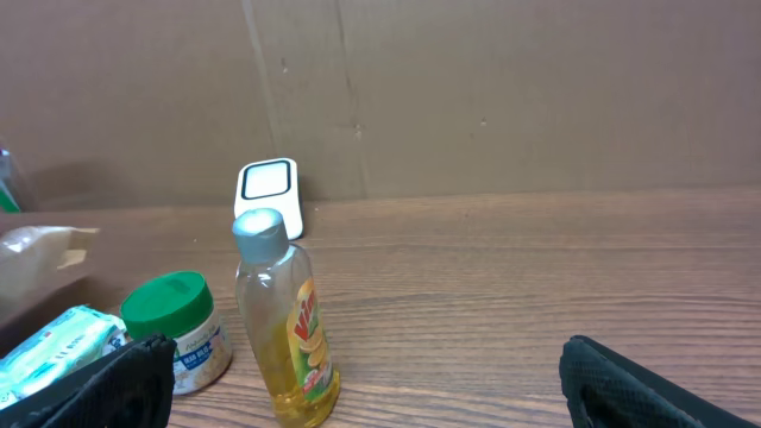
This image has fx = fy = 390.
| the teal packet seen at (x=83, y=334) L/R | left |
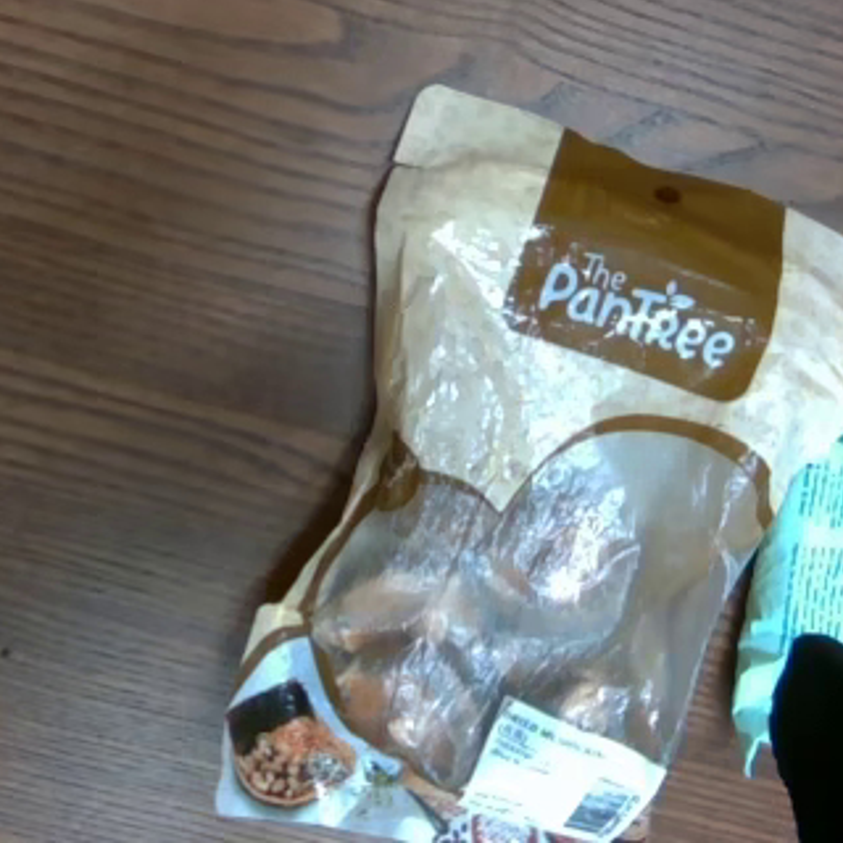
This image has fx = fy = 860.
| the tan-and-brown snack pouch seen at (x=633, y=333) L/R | right |
